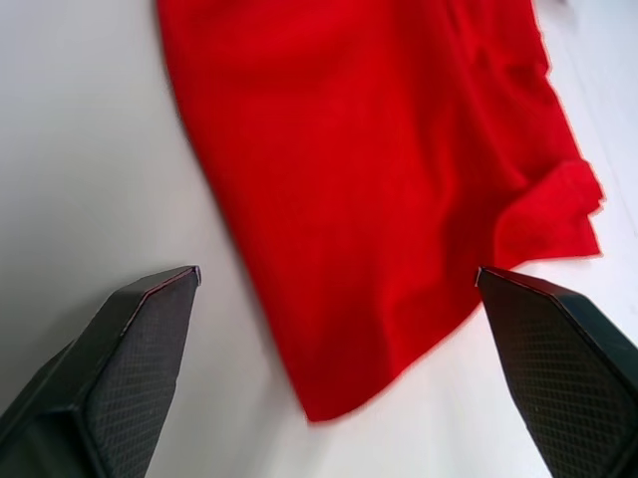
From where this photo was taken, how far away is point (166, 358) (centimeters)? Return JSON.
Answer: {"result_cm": 8.0}
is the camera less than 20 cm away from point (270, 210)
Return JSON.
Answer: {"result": true}
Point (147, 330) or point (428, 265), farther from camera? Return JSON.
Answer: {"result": "point (428, 265)"}
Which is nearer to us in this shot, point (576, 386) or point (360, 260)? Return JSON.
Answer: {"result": "point (576, 386)"}
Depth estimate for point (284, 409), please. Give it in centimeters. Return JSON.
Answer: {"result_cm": 11.1}
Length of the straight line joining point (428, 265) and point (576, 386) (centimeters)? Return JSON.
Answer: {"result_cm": 9.0}
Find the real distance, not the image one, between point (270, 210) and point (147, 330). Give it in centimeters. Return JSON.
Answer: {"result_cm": 6.0}
